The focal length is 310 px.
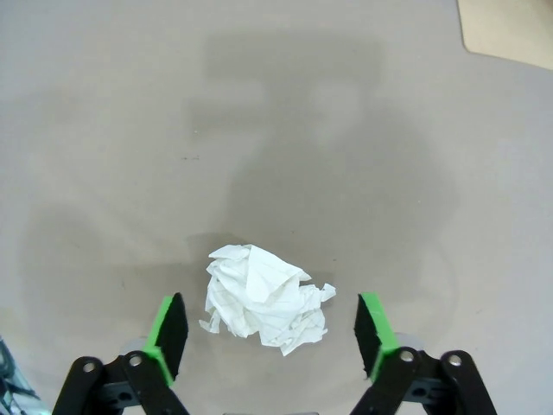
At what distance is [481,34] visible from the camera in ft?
0.392

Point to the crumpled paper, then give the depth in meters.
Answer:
(263, 298), 0.129 meters

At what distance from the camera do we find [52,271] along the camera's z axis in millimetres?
157

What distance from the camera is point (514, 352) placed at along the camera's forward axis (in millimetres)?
186

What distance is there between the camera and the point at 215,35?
12.2 centimetres

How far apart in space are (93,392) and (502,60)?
23.0 centimetres

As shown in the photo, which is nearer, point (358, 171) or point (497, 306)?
point (358, 171)

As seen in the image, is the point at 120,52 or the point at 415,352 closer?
the point at 415,352

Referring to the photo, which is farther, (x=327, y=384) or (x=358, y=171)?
(x=327, y=384)

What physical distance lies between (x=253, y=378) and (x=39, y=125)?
19.5 cm

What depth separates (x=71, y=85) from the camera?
0.125m

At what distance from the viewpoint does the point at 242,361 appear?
0.175 m

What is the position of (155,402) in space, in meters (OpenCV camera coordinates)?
(-0.035, 0.054, 0.074)

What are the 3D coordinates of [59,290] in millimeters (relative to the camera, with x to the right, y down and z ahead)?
(-137, 47, 160)

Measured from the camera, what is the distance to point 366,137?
137 mm

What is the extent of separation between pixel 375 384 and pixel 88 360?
0.305ft

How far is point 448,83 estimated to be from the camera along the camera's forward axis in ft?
0.422

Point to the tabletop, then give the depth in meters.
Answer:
(389,156), 0.140 meters

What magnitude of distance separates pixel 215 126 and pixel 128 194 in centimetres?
5.5
